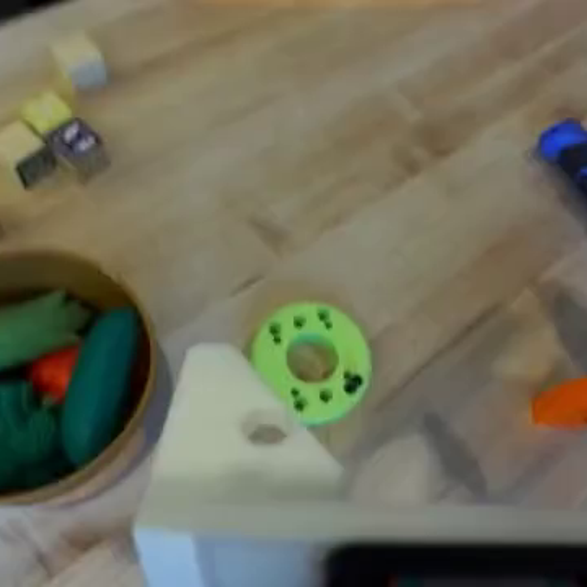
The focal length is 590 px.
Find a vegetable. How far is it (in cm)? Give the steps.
Location: (97, 392)
Edges: (77, 465), (119, 309)
Apparent size = √((119 − 77)² + (465 − 309)²) = 162 px
Actual size ≈ 8.6 cm
Depth = focal length × actual size ÷ apparent size = 590 × 8.6 ÷ 162 = 31.3 cm
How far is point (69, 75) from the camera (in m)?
0.49
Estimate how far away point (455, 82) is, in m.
0.62
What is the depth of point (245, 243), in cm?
48.3
